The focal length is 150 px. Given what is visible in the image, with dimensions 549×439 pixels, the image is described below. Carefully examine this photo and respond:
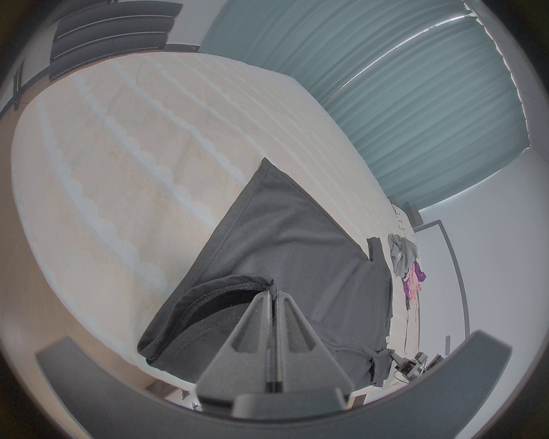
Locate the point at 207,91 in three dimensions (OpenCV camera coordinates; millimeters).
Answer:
(-132, -255, 222)

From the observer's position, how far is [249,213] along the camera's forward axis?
0.18m

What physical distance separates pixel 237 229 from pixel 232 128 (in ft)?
0.58

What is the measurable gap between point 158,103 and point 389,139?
177.4 cm

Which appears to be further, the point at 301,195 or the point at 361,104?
the point at 361,104

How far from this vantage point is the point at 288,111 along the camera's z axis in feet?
1.38

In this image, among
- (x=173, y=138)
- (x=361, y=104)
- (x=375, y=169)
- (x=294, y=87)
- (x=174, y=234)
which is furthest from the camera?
(x=375, y=169)

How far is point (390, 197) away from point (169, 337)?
2.16 meters

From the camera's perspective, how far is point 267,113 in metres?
0.32

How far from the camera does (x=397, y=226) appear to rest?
3.379 ft

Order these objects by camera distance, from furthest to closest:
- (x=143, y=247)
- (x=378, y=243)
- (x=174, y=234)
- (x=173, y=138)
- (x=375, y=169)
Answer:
(x=375, y=169), (x=378, y=243), (x=173, y=138), (x=174, y=234), (x=143, y=247)

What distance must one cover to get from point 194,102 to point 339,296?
16.68 inches

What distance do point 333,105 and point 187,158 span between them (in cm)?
158.5

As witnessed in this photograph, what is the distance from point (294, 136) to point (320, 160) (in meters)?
0.10

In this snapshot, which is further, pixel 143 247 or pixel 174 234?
pixel 174 234

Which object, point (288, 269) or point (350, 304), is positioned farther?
point (350, 304)

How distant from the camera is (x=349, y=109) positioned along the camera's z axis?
3.674 ft

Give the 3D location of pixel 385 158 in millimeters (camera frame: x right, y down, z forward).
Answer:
(1189, -651, 1289)

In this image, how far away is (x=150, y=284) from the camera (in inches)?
3.79

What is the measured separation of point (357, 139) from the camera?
1288mm

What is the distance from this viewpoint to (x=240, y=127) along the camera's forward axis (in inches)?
9.34

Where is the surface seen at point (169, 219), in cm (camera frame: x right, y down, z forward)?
(-10.0, 0.0, 12.4)

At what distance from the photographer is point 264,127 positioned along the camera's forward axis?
0.942ft
